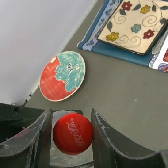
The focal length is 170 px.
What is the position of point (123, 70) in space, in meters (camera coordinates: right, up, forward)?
(0.133, 0.045, 0.589)

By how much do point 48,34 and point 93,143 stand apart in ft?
2.336

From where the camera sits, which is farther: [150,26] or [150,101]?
[150,26]

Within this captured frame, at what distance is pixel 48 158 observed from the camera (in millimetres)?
112

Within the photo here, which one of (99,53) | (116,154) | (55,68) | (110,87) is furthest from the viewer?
(55,68)

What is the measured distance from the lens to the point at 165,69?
0.514m

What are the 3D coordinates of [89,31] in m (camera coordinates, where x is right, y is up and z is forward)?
(0.023, 0.223, 0.741)

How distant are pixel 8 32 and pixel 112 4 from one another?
0.438 meters

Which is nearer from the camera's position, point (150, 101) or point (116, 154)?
point (116, 154)

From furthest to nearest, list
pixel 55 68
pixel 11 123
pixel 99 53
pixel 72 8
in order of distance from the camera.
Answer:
1. pixel 72 8
2. pixel 55 68
3. pixel 99 53
4. pixel 11 123

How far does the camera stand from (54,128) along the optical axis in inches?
4.93

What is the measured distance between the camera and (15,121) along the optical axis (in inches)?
7.58

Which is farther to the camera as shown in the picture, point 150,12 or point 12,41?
point 12,41

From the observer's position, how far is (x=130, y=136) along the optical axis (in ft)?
1.613

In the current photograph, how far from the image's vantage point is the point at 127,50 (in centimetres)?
59.1

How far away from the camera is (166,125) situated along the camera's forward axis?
46.1 cm

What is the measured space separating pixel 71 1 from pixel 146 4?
12.93 inches

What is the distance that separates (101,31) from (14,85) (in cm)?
44.1

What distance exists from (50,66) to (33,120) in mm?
562

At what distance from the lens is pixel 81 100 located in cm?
62.1

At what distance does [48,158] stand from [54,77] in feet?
2.052

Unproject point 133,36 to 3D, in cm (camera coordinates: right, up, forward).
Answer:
(17.2, 16.6, 61.1)

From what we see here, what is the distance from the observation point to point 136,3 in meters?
0.664
